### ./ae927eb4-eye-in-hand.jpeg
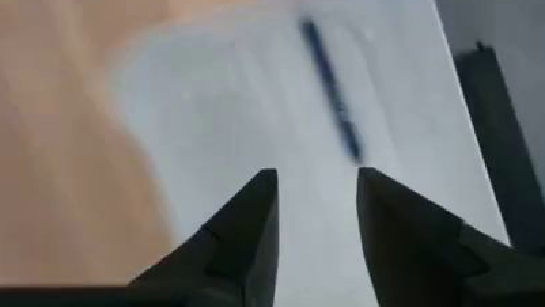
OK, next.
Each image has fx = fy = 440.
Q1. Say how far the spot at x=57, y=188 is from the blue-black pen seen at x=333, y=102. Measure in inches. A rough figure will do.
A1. ~6 inches

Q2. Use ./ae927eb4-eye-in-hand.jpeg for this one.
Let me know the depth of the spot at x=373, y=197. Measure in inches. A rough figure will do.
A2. ~4 inches

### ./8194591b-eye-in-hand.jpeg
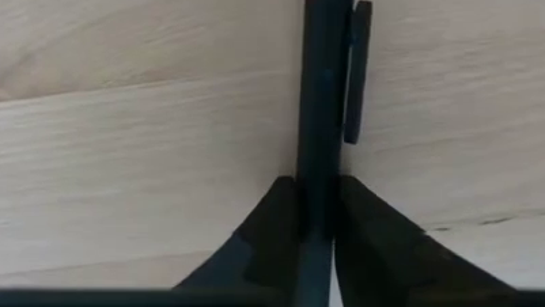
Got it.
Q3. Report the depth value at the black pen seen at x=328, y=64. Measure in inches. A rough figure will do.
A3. ~4 inches

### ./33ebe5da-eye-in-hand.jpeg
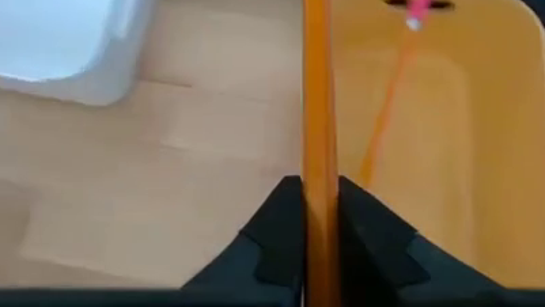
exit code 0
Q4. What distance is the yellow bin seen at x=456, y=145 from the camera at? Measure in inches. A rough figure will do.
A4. ~13 inches

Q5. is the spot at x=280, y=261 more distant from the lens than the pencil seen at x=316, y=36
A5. No

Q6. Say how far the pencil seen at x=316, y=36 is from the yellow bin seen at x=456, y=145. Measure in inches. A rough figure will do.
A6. ~10 inches

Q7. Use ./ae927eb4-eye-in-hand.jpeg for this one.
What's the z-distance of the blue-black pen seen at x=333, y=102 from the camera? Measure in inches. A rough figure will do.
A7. ~10 inches

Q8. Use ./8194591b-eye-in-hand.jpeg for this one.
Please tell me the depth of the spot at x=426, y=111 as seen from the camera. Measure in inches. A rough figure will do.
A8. ~4 inches

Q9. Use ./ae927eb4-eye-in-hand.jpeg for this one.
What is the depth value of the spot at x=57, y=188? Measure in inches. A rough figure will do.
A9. ~10 inches

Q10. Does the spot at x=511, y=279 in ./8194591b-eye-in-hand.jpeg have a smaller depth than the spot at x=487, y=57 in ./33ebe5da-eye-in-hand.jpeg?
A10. Yes

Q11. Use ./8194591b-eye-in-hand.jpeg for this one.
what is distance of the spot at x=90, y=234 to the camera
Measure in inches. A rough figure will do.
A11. ~4 inches

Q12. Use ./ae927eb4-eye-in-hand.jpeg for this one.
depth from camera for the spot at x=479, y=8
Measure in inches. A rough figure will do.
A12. ~40 inches

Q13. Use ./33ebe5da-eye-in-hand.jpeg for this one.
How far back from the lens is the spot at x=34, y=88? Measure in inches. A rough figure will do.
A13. ~12 inches

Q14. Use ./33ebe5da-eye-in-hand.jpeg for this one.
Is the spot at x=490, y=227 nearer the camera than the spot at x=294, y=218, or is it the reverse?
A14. The spot at x=294, y=218

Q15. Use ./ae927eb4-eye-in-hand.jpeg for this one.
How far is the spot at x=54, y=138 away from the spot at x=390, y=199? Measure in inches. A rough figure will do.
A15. ~8 inches

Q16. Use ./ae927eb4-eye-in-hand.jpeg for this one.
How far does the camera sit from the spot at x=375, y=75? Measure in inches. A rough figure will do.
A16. ~10 inches

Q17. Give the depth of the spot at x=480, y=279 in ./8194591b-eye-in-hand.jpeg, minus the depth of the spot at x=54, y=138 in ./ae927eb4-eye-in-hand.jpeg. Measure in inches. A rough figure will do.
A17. -7 inches

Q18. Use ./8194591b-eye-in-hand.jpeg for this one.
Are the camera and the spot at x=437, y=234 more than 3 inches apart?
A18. Yes

